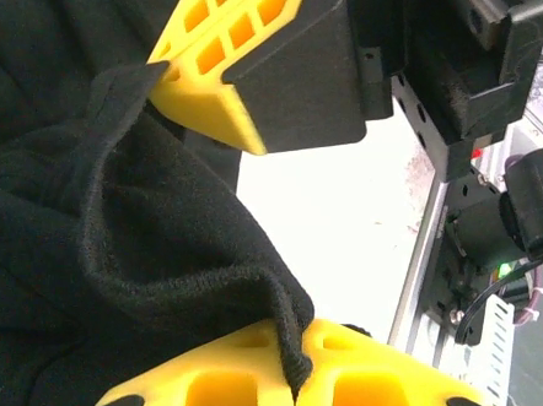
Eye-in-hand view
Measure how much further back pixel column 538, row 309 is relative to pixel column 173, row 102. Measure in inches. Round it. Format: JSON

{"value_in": 14}

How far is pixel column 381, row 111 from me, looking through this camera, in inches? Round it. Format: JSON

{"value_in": 6}

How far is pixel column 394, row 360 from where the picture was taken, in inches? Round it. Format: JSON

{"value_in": 3}

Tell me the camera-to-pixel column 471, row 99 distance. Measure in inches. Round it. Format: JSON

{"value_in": 4}

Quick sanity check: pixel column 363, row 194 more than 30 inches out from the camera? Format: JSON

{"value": false}

